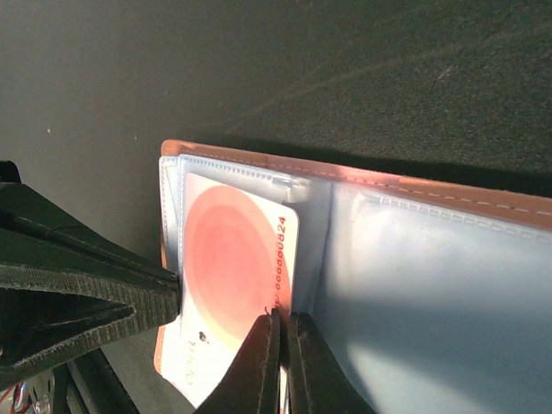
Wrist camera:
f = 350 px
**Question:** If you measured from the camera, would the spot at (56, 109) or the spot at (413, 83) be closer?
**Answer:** The spot at (413, 83)

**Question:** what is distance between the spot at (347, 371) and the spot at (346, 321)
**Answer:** 0.5 inches

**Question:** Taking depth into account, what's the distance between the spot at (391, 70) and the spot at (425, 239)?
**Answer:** 1.6 inches

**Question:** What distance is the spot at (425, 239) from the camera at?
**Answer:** 3.0 inches

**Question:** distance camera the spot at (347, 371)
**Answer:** 3.6 inches

